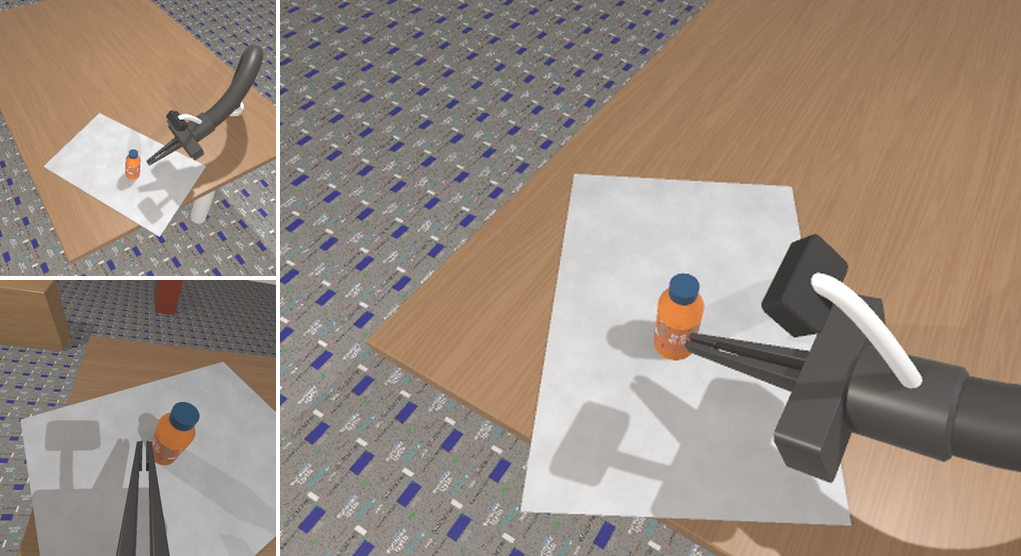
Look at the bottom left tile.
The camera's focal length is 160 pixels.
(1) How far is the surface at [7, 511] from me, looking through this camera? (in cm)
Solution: 92.2 centimetres
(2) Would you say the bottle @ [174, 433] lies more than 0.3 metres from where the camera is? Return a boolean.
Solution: false
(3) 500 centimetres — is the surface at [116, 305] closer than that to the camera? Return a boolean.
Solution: true
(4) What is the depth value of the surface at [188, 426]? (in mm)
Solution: 164 millimetres
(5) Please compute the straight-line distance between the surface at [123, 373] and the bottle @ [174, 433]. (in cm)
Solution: 22.2 centimetres
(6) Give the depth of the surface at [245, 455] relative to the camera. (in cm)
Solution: 27.0 centimetres
